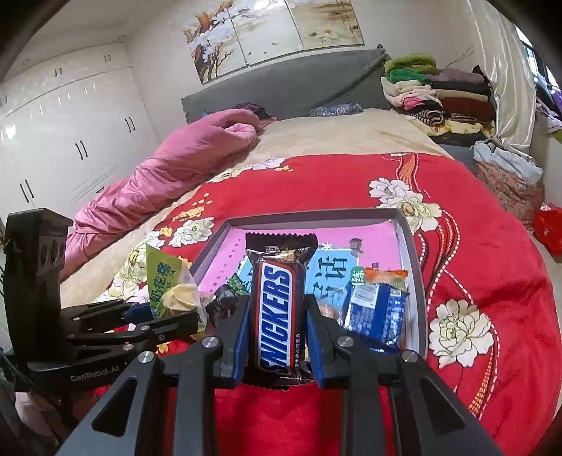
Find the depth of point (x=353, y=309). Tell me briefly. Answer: The depth is 15.9 centimeters.
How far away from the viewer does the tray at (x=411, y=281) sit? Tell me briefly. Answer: Depth: 20.9 centimeters.
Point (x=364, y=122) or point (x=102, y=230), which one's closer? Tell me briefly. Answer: point (x=102, y=230)
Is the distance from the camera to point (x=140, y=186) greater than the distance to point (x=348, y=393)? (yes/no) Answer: yes
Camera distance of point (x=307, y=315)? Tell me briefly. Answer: 10.1 centimeters from the camera.
